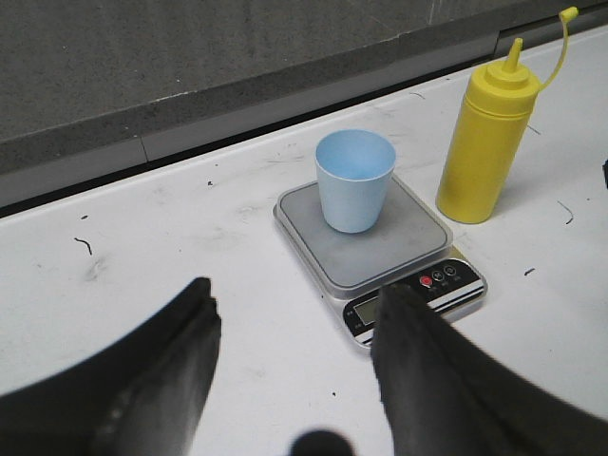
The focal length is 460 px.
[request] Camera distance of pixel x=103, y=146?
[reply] It's roughly 0.542 meters from the lens.
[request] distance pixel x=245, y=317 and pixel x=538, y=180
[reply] 0.391 meters
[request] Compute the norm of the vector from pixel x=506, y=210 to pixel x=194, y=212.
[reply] approx 0.360 meters
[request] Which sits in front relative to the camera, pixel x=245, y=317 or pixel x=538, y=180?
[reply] Pixel x=245, y=317 is closest.
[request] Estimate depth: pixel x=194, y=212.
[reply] Roughly 0.541 meters.
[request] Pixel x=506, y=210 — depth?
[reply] 0.538 meters, roughly.
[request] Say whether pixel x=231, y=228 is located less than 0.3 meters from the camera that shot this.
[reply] No.
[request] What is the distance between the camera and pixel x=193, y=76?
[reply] Estimated at 0.572 meters.
